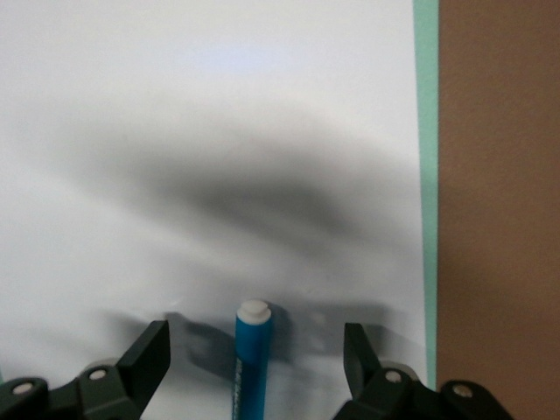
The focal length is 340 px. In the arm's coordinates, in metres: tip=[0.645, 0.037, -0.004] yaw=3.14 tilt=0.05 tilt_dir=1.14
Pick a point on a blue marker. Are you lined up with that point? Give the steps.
Blue marker: pixel (253, 359)
Spot straight below the gripper: (260, 334)
Gap right in the image ≈ -0.002 m
Gap up in the image ≈ -0.004 m
Image right, in the arm's axes = (cos(yaw), sin(yaw)) = (cos(3.14), sin(3.14)) = (-1.000, 0.002)
Image up, in the arm's axes = (-sin(yaw), cos(yaw)) = (-0.002, -1.000)
Move = gap right × image right + gap up × image up = -0.002 × (-1.000, 0.002) + (-0.004) × (-0.002, -1.000) = (0.002, 0.004) m
New position = tip + move = (0.645, 0.037) + (0.002, 0.004) = (0.647, 0.041) m
Distance to move = √(0.002² + 0.004²) = 0.004 m
Lined up (within 0.02 m)? 0.004 < 0.02, so yes
